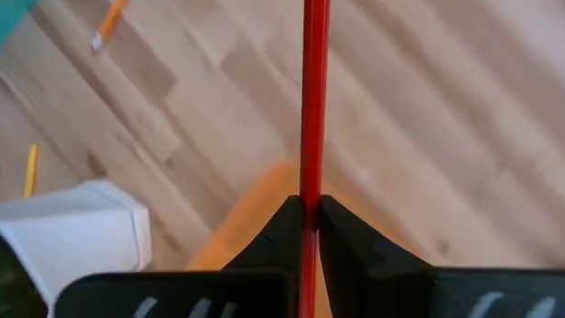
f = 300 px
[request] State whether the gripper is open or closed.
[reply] Closed on an object
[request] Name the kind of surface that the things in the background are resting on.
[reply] They are on a light wood-patterned surface.
[request] Tell me the distance from the viewpoint to pixel 466,241.
[reply] Around 11.0 inches.
[request] Checking: how far is the red-brown pencil @ 313,101 from my camera right now?
[reply] 3.7 inches.
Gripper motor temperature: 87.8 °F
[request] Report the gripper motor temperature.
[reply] 87.8 °F
[request] From the viewpoint of this shot, is pixel 482,171 under 4.6 inches away? (yes/no)
[reply] No.
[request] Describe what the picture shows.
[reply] A black gripper holds a slim red stick upright, with a white container, an orange object and a couple of pencil-like items blurred in the background.
